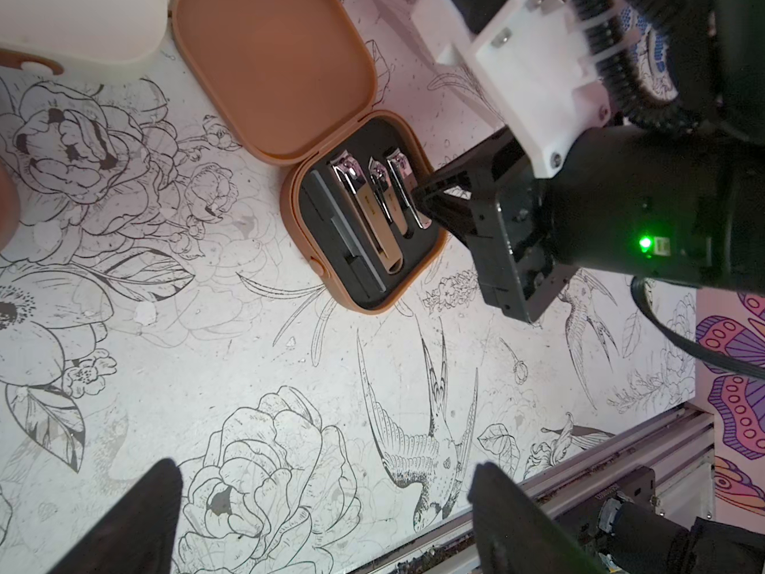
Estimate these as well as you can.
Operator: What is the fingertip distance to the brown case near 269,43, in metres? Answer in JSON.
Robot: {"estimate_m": 0.230}
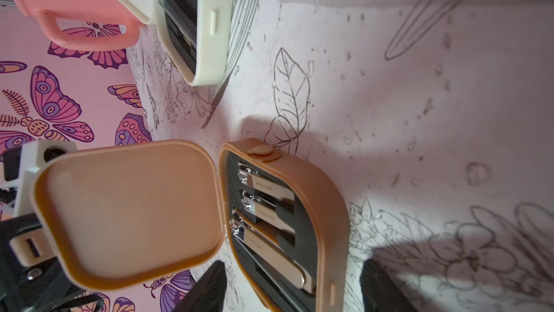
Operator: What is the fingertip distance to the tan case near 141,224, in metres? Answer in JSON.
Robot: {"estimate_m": 0.136}
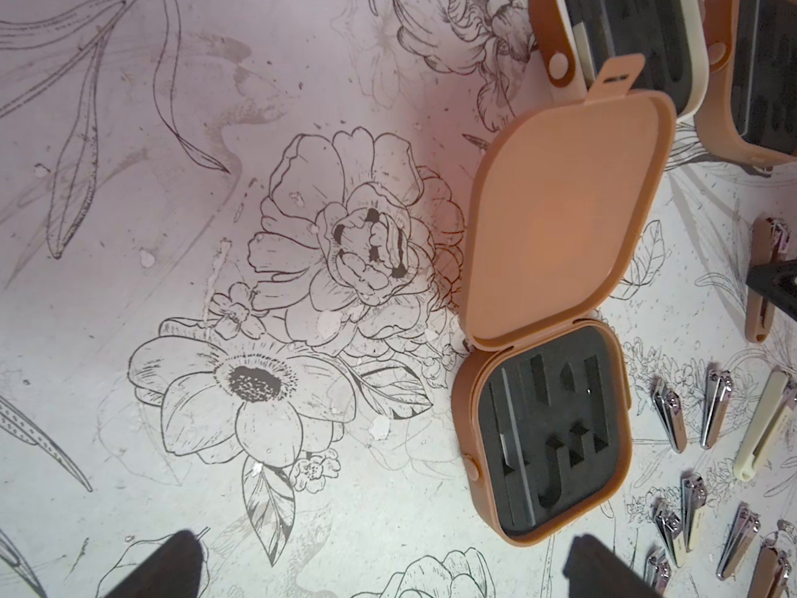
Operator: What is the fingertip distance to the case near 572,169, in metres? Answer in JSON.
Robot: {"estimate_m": 0.166}
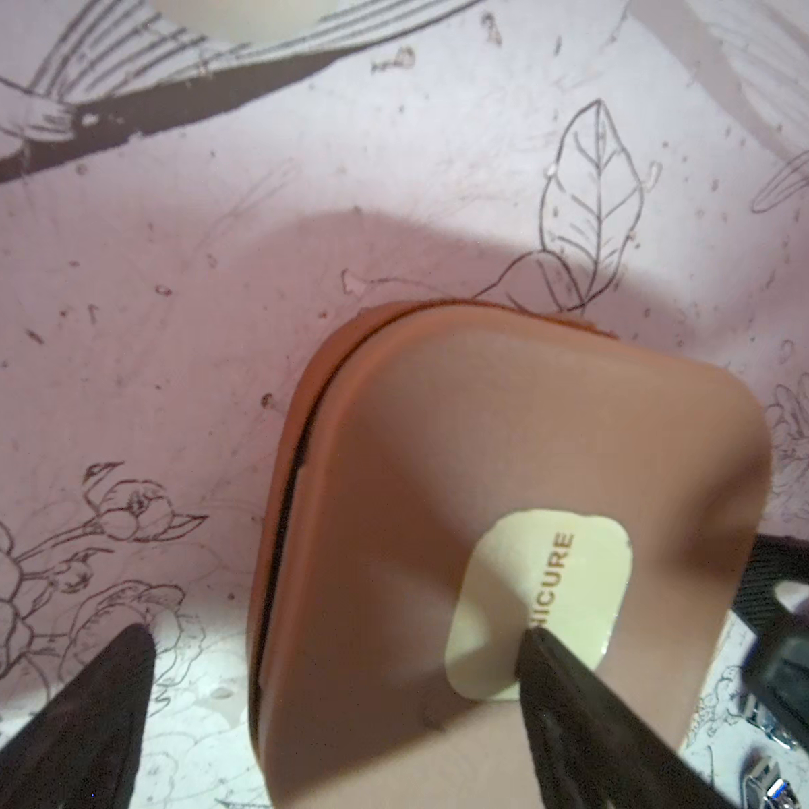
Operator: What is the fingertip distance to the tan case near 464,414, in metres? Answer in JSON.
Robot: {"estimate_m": 0.055}
